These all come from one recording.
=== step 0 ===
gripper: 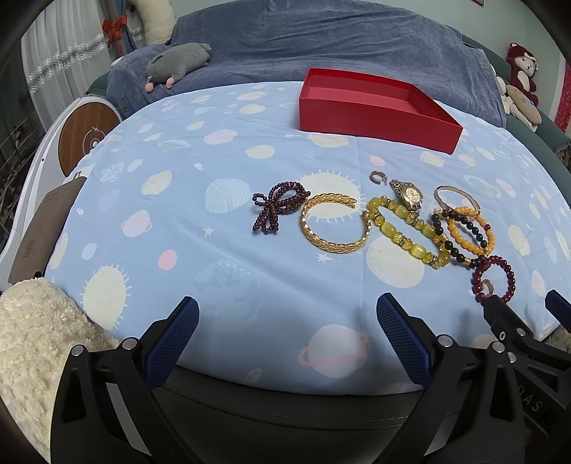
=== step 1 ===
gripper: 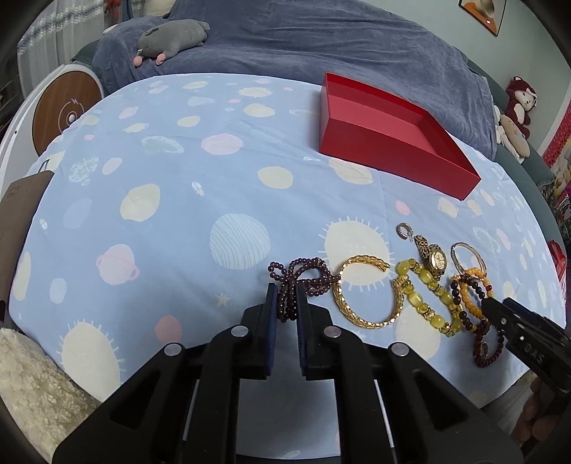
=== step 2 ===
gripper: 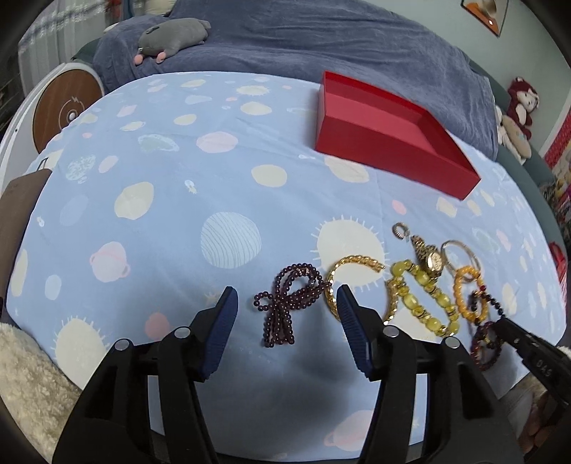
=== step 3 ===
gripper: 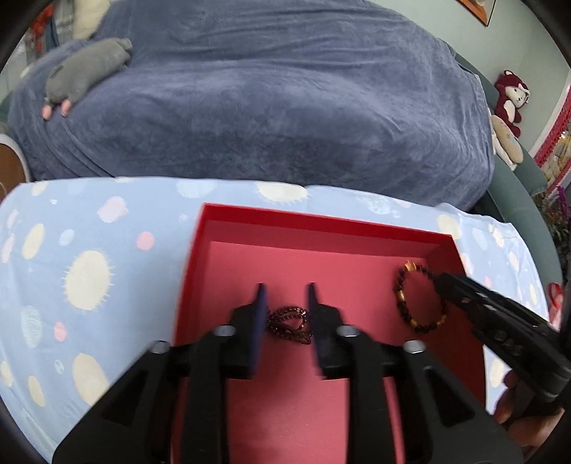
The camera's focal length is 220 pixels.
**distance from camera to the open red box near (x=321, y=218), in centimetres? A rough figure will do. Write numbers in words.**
Sixteen centimetres.

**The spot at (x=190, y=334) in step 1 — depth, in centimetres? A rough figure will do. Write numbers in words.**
Twelve centimetres.

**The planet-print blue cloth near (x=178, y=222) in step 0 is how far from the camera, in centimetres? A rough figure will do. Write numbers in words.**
Nineteen centimetres.

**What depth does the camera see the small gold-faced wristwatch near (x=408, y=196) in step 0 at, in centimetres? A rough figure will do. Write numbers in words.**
Eighteen centimetres.

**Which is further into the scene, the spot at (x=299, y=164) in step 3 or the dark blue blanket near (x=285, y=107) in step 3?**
The spot at (x=299, y=164) in step 3.

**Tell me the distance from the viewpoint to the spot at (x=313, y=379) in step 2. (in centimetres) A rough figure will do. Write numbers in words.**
Eleven centimetres.

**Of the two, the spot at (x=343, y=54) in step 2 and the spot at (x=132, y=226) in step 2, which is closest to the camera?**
The spot at (x=132, y=226) in step 2.

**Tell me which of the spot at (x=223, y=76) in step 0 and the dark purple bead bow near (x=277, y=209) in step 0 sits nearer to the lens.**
The dark purple bead bow near (x=277, y=209) in step 0.

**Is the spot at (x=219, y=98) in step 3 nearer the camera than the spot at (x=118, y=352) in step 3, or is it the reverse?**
The spot at (x=118, y=352) in step 3.

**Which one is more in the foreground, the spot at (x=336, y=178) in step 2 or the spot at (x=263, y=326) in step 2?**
The spot at (x=263, y=326) in step 2.

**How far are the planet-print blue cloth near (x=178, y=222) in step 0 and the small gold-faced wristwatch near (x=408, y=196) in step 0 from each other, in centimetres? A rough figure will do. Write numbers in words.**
Twenty-one centimetres.

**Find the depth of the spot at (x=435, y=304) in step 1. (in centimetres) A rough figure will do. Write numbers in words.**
Fifteen centimetres.

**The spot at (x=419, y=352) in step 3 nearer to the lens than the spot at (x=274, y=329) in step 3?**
Yes.

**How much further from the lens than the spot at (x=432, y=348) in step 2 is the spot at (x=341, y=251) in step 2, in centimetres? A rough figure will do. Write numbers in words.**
Ten centimetres.

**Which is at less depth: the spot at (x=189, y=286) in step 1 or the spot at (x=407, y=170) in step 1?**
The spot at (x=189, y=286) in step 1.

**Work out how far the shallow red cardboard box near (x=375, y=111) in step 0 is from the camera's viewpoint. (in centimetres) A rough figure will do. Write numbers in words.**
Twenty-three centimetres.

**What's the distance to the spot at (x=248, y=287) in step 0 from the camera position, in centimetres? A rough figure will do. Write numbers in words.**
Fifteen centimetres.

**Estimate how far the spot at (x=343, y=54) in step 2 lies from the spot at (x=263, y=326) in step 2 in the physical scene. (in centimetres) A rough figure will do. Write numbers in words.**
One hundred twenty-nine centimetres.

